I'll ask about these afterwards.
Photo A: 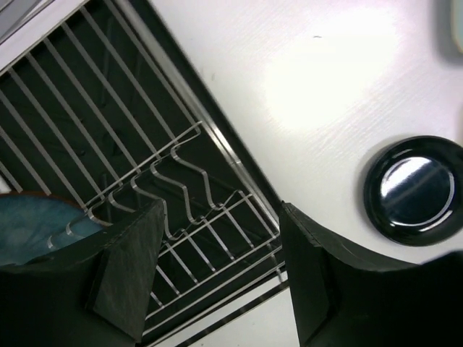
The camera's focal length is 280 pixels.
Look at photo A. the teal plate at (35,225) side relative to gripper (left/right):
left
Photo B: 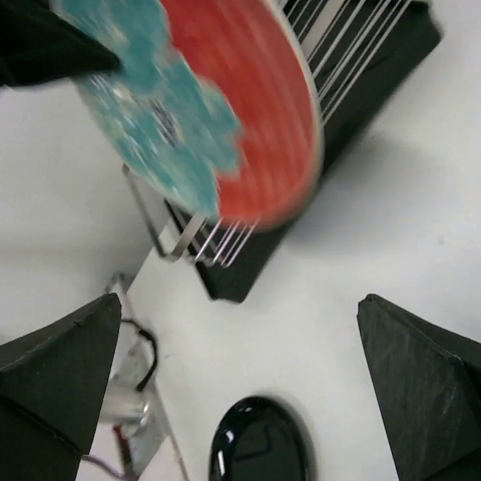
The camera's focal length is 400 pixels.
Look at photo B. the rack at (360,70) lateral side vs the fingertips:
right
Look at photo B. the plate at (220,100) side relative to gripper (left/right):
left
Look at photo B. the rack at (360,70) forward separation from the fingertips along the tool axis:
0.36 m
